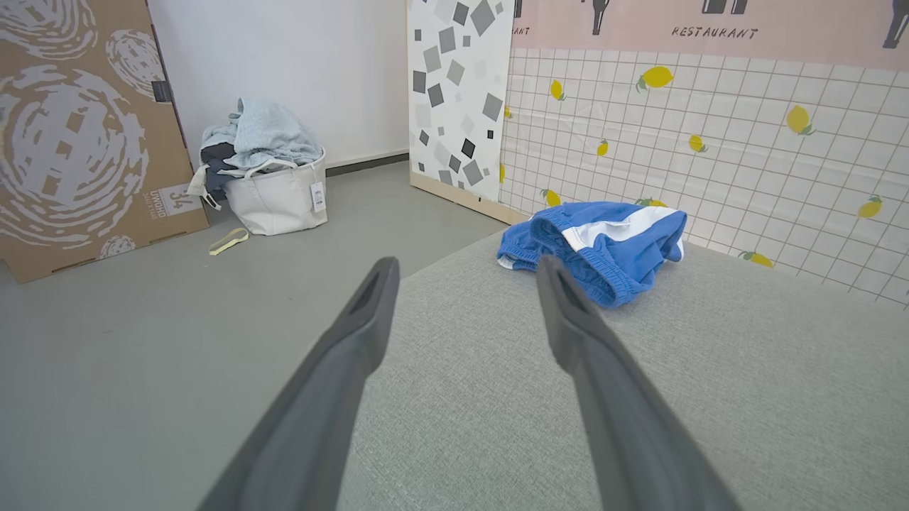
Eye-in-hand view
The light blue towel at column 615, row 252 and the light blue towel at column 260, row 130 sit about 1.225 m from each other.
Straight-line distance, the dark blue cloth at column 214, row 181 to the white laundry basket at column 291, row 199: 0.244 m.
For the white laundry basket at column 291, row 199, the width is 0.333 m.
